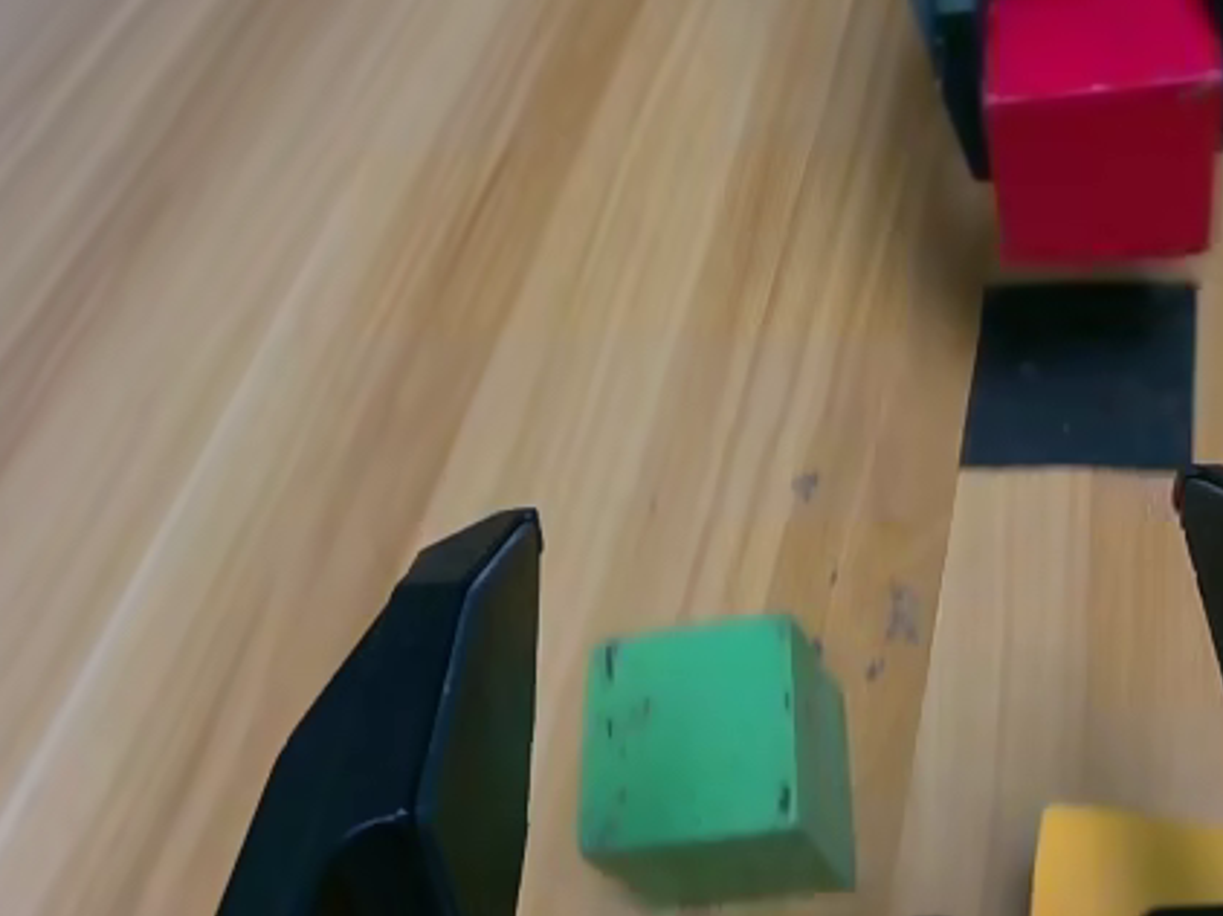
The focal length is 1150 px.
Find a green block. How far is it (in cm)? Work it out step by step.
Position in the image: (717, 749)
Opposite edges: (702, 627), (721, 899)
Apparent size = √((721 − 702)² + (899 − 627)²) = 273 px
Real size ≈ 4.9 cm
Depth = focal length × real size ÷ apparent size = 1150 × 4.9 ÷ 273 = 20.6 cm
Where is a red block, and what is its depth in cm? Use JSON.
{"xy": [1105, 68], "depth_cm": 20.2}
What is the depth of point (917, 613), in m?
0.23
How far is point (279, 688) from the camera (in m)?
0.27
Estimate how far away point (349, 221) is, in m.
0.37
